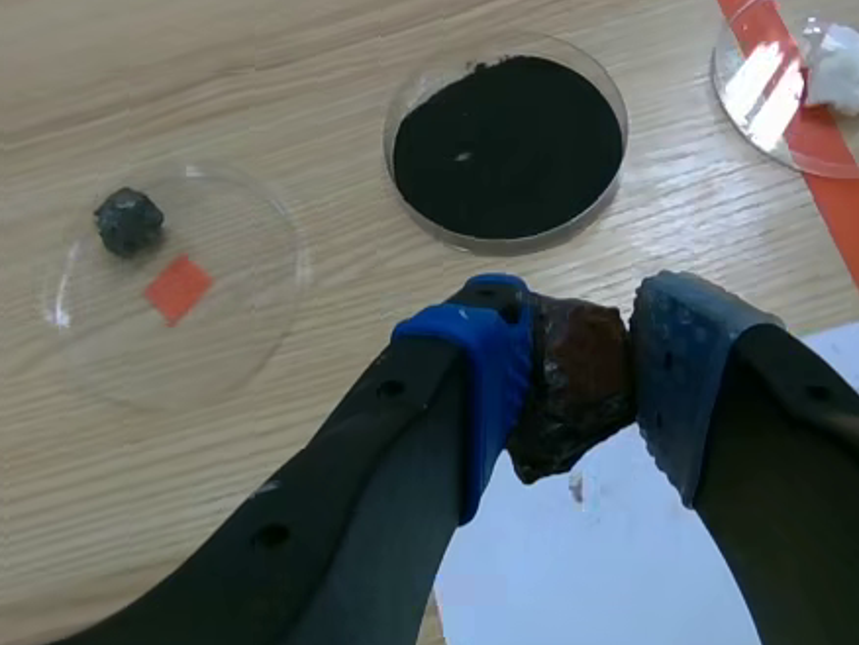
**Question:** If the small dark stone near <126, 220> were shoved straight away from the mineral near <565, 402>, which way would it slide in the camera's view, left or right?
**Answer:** Left

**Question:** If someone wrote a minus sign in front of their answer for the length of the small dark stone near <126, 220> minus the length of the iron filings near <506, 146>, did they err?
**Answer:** No

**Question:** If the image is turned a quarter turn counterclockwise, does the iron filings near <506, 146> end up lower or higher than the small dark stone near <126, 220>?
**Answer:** Higher

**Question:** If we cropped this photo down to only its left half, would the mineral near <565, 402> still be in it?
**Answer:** No

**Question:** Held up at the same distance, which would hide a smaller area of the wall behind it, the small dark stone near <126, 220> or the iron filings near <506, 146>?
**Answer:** The small dark stone

